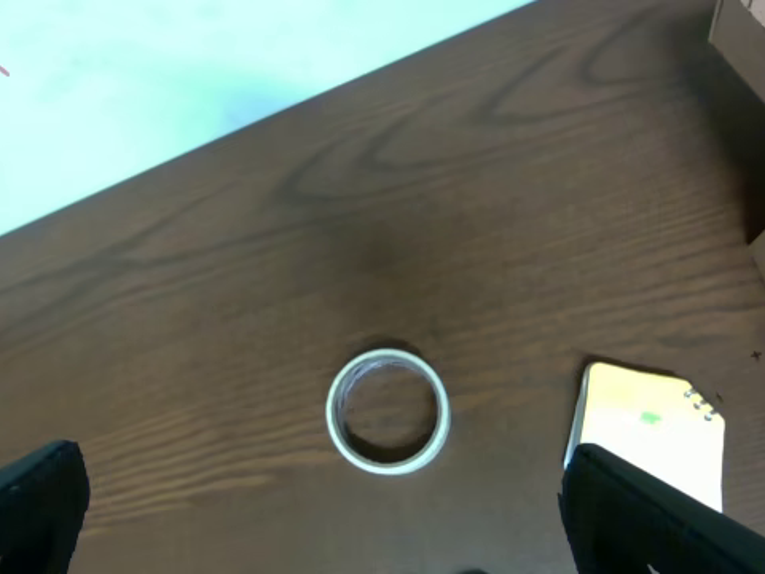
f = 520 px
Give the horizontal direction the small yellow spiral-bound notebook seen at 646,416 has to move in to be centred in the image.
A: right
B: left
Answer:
B
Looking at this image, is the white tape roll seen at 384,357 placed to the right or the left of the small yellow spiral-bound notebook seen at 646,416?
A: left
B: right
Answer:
A
